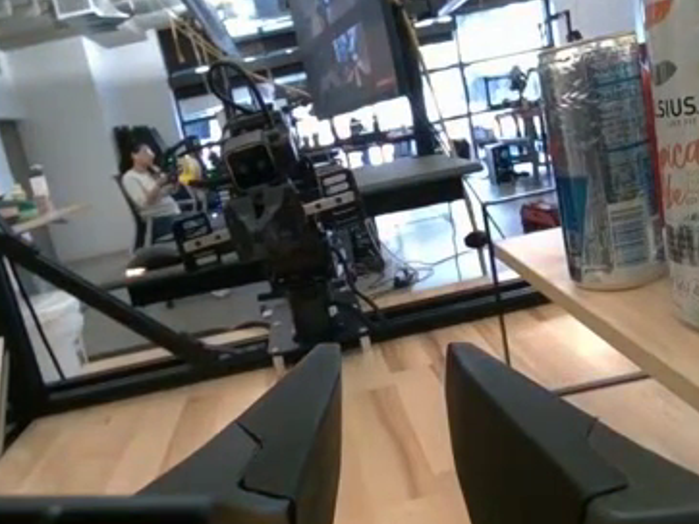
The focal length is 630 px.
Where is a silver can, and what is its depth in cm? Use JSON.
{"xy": [601, 140], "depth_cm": 33.2}
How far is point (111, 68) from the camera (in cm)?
476.1
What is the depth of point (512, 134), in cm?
488.0
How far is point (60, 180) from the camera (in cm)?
482.3
